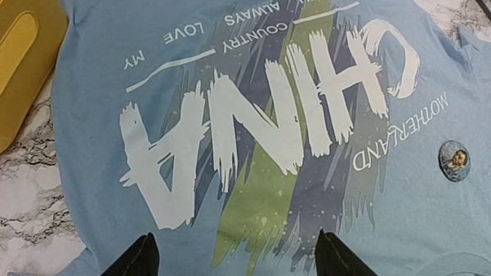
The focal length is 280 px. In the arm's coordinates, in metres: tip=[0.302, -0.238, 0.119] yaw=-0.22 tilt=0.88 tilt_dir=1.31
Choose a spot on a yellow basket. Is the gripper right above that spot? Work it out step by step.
Yellow basket: pixel (18, 23)
Where the gripper would land: (232, 241)
Gap right in the picture ≈ -0.183 m
Gap up in the picture ≈ 0.152 m
Picture right, in the arm's axes = (cos(yaw), sin(yaw)) = (cos(-0.22), sin(-0.22)) = (0.976, -0.218)
Picture up, in the arm's axes = (-sin(yaw), cos(yaw)) = (0.218, 0.976)
Move = gap right · picture right + gap up · picture up = -0.183 · (0.976, -0.218) + 0.152 · (0.218, 0.976) = (-0.145, 0.188) m
New position = tip + move = (0.302, -0.238) + (-0.145, 0.188) = (0.157, -0.050) m
Length of the move = √((-0.145)² + 0.188²) = 0.237 m
Lined up (within 0.02 m)? 0.237 ≥ 0.02, so no
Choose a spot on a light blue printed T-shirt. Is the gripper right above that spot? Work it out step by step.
Light blue printed T-shirt: pixel (259, 95)
Where the gripper would land: (232, 241)
Gap right in the picture ≈ 0.026 m
Gap up in the picture ≈ 0.123 m
Picture right, in the arm's axes = (cos(yaw), sin(yaw)) = (cos(-0.22), sin(-0.22)) = (0.976, -0.218)
Picture up, in the arm's axes = (-sin(yaw), cos(yaw)) = (0.218, 0.976)
Move = gap right · picture right + gap up · picture up = 0.026 · (0.976, -0.218) + 0.123 · (0.218, 0.976) = (0.052, 0.114) m
New position = tip + move = (0.302, -0.238) + (0.052, 0.114) = (0.354, -0.124) m
Length of the move = √(0.052² + 0.114²) = 0.125 m
Lined up (within 0.02 m)? 0.125 ≥ 0.02, so no
